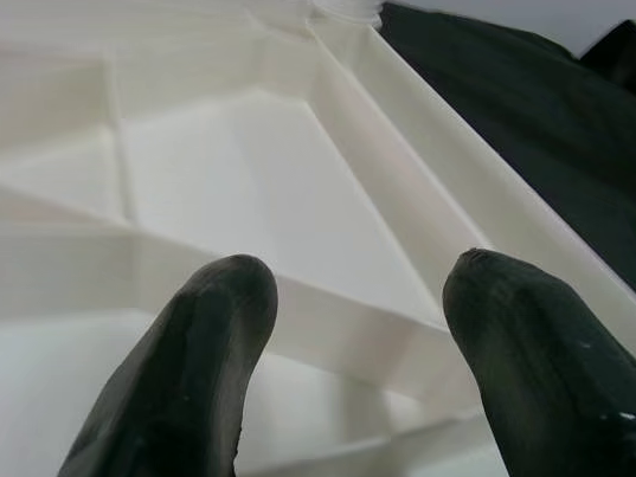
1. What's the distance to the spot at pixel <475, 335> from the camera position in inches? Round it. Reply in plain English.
The range from the camera to the spot at pixel <475, 335> is 3 in.
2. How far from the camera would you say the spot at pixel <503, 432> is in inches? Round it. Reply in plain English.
The estimated depth of the spot at pixel <503, 432> from the camera is 3 in.
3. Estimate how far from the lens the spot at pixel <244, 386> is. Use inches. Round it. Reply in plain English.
Along the camera's viewing axis, the spot at pixel <244, 386> is 3 in out.
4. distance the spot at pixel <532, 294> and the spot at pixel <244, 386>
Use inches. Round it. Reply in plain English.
The direct distance between the spot at pixel <532, 294> and the spot at pixel <244, 386> works out to 2 in.
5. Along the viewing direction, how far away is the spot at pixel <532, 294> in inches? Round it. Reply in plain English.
The depth of the spot at pixel <532, 294> is 3 in.
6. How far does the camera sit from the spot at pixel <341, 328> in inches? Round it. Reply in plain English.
The distance between the camera and the spot at pixel <341, 328> comes out to 6 in.
